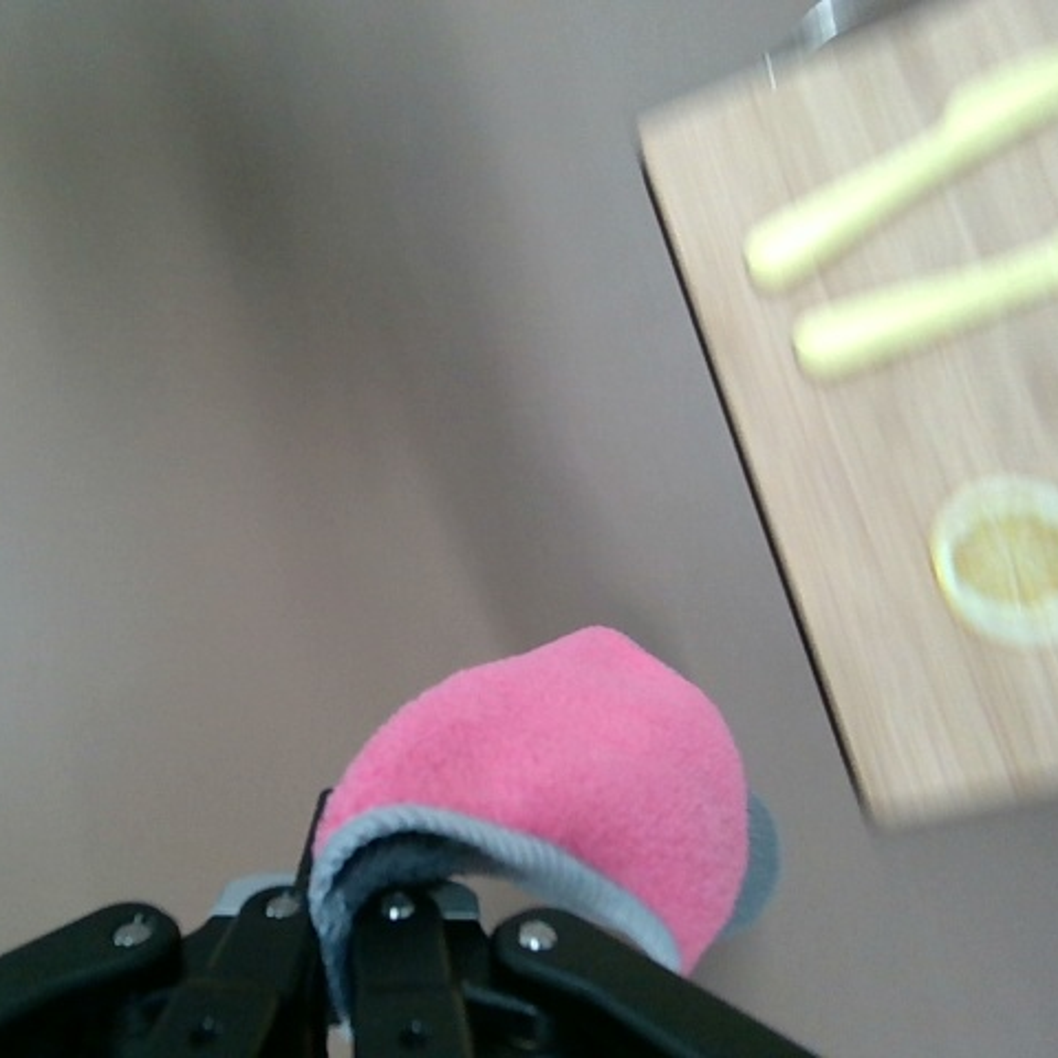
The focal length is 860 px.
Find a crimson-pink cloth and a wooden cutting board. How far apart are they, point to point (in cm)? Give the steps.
Crimson-pink cloth: pixel (571, 743), depth: about 13.9 cm
Wooden cutting board: pixel (957, 721), depth: about 34.0 cm
Offset across the image: about 19.5 cm
Depth offset = 34.0 - 13.9 = 20.1 cm
Straight-line distance = sqrt(offset across the image^2 + depth offset^2) = sqrt(19.5^2 + 20.1^2) = 28.0 cm
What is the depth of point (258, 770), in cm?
44.3
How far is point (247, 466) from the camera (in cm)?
46.7
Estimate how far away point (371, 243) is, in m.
0.46
